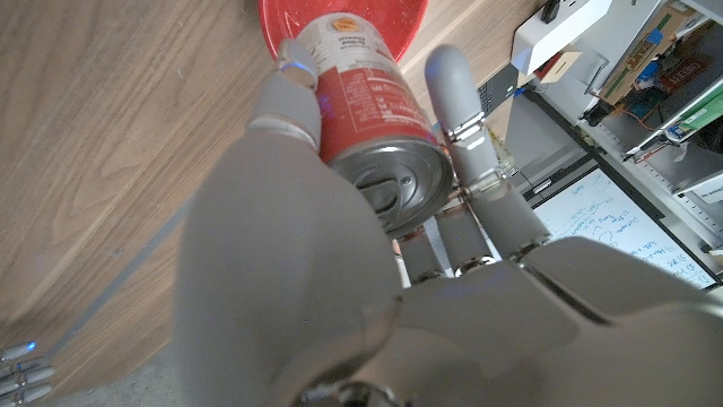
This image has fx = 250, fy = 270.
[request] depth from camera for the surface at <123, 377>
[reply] 0.782 m
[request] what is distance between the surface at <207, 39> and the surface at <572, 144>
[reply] 2.188 m
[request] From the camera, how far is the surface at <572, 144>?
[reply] 1.716 m
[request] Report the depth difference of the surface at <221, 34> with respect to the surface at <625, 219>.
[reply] -1.253 m
